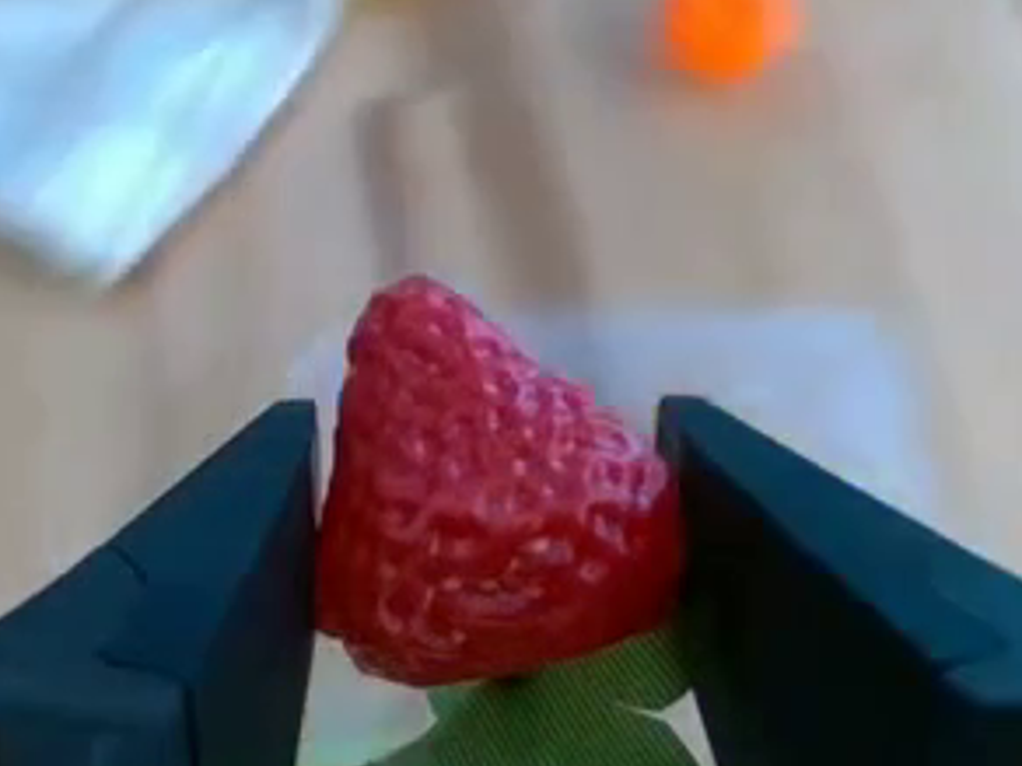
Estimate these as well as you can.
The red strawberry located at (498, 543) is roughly 2.8 centimeters across.
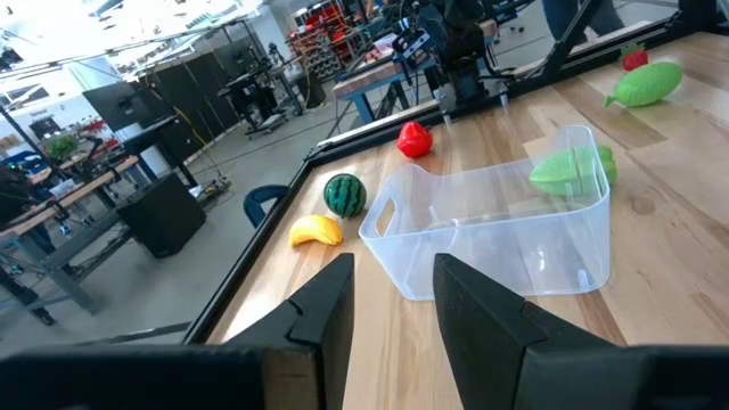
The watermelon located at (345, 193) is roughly 6.2 centimeters across.
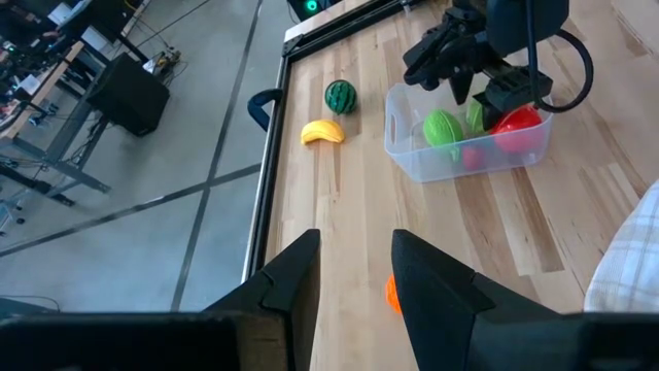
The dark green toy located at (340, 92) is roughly 5.9 centimeters across.
